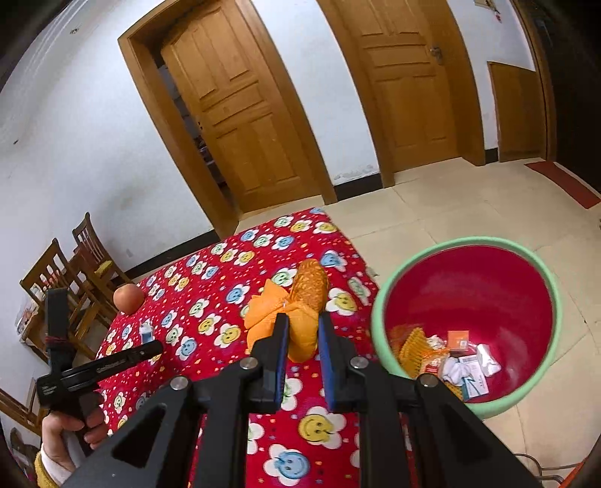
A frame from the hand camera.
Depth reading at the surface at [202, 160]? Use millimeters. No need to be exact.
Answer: approximately 1595 mm
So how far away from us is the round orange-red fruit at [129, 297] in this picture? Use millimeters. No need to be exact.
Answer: approximately 397 mm
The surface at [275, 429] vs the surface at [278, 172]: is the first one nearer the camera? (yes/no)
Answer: yes
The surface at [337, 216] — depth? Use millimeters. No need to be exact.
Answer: approximately 1467 mm
